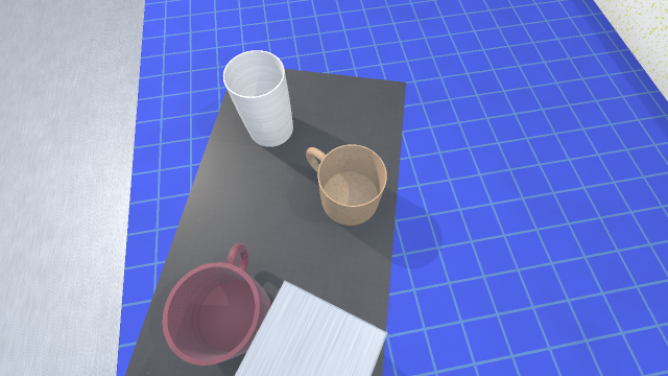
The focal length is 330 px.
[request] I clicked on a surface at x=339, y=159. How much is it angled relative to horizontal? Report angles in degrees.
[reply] 89
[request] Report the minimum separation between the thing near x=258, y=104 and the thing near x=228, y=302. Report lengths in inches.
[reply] 5.8
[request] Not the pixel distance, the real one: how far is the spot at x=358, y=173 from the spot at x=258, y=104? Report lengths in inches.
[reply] 6.1
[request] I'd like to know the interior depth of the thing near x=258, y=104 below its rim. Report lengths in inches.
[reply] 4.3
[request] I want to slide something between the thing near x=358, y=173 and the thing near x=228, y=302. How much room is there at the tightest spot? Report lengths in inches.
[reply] 4.0
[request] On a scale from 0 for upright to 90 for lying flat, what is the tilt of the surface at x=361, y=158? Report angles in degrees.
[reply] 1
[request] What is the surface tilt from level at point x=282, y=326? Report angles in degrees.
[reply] 0
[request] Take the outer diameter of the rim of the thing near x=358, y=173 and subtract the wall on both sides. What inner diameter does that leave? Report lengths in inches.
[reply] 2.9
